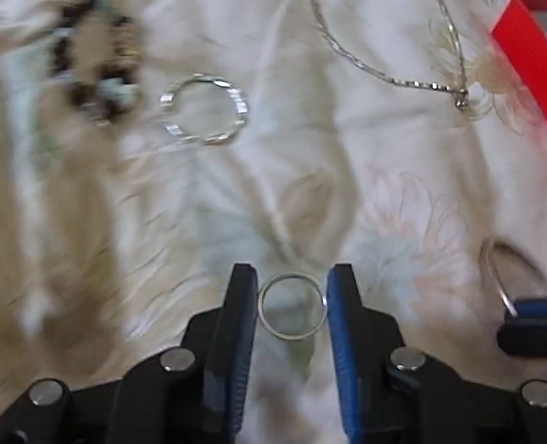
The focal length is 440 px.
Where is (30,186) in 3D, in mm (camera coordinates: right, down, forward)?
(-96, -11, 153)

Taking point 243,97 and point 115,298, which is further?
point 243,97

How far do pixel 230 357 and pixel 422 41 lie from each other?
222 millimetres

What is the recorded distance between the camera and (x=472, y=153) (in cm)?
20.7

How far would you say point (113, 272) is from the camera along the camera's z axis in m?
0.156

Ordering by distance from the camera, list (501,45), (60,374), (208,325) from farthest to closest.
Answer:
(501,45), (60,374), (208,325)

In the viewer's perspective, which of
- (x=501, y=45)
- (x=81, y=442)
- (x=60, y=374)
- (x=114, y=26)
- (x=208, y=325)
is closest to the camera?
(x=81, y=442)

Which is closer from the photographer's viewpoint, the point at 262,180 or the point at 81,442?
the point at 81,442

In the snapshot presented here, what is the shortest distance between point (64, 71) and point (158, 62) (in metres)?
0.049

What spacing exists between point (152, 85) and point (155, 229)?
74 mm

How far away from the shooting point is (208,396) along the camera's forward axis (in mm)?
79

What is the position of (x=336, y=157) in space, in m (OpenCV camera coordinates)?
(0.028, -0.029, 0.194)

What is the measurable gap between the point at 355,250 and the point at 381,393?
0.103m

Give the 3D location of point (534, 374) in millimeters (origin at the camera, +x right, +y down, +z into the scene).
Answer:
(112, 71, 159)

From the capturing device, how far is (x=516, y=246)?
7.64 inches

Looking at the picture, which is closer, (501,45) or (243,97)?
(243,97)

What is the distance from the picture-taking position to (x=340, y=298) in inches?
4.15

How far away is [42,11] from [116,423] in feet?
0.645

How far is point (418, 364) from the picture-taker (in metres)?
0.079

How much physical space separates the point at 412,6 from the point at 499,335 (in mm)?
206

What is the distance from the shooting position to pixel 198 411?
0.076 meters

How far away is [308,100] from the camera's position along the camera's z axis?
0.667 feet

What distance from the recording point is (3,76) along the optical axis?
16.3 centimetres
